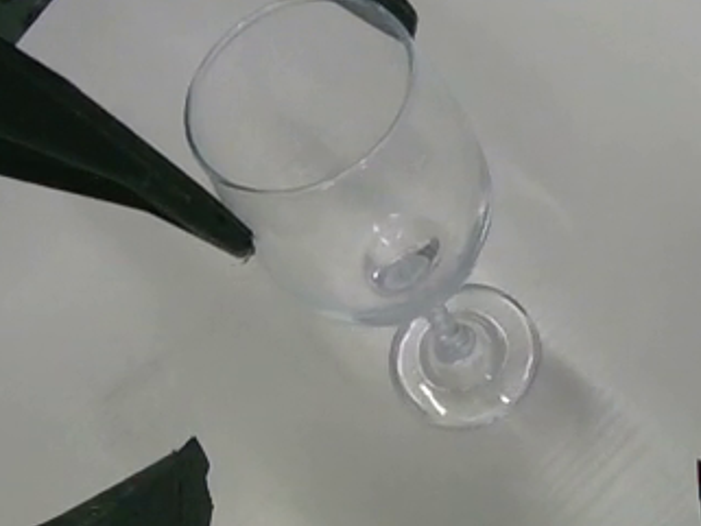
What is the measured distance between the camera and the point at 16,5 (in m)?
0.223

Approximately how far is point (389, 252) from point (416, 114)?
0.037 metres

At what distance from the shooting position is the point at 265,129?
0.249m

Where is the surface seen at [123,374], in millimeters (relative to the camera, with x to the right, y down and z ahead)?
(-113, 57, 453)

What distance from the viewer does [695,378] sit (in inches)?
13.73

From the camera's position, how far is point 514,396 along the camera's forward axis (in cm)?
37.5

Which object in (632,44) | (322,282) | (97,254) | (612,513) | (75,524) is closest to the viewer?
(75,524)

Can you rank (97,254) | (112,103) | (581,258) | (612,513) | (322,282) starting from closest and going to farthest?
1. (322,282)
2. (612,513)
3. (581,258)
4. (97,254)
5. (112,103)

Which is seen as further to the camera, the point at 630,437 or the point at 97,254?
the point at 97,254

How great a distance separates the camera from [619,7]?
0.445 m

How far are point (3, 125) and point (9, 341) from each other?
326 mm

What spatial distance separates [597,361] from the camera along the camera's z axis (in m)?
0.368

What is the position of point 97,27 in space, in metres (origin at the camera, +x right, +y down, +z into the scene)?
(-0.151, -0.142, 0.570)

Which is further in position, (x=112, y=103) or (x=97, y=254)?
(x=112, y=103)

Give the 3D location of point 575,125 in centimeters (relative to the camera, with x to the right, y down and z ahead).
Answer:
(11.2, -6.8, 42.4)

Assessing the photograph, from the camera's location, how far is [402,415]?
1.278ft

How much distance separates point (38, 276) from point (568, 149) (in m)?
0.294

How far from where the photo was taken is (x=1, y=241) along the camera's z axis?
20.49 inches

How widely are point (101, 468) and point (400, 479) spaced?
6.05 inches

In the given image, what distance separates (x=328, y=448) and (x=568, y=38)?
24.3cm

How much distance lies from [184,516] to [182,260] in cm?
33.9

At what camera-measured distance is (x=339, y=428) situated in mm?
398

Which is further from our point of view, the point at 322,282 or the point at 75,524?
the point at 322,282
